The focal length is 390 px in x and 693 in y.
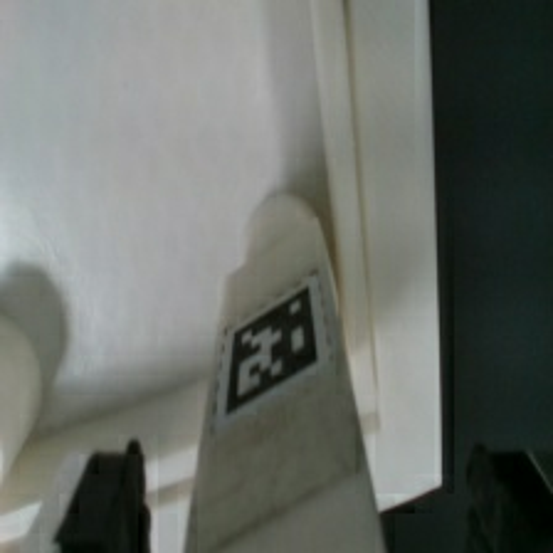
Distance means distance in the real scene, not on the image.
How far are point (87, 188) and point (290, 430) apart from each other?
4.05 inches

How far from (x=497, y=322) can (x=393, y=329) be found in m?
0.06

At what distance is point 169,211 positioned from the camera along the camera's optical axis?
140mm

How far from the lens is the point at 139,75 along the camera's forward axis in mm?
130

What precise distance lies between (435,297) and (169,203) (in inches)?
3.61

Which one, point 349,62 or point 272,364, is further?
point 349,62

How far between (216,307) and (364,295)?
57 millimetres

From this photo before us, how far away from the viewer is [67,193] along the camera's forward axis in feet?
0.45

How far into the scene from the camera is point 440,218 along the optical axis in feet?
0.48

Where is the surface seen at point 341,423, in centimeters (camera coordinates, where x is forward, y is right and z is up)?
(6.4, 1.0, -1.4)

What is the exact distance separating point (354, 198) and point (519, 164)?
0.07 m

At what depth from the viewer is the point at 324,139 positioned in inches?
5.24

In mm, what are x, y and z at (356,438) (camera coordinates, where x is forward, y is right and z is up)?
(61, 12, -15)

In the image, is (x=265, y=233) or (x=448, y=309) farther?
(x=448, y=309)

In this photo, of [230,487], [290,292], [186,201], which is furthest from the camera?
[186,201]

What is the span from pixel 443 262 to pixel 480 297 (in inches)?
0.71

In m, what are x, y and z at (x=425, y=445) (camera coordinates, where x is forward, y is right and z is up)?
(0.135, 0.050, -0.034)

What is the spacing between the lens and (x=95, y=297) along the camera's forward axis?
146mm

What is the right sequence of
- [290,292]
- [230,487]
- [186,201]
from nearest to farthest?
[230,487] → [290,292] → [186,201]

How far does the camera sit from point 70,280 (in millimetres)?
144

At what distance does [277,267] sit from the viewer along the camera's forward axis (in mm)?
108

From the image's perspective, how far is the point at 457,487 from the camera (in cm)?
17.2

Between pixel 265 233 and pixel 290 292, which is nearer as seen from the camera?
pixel 290 292
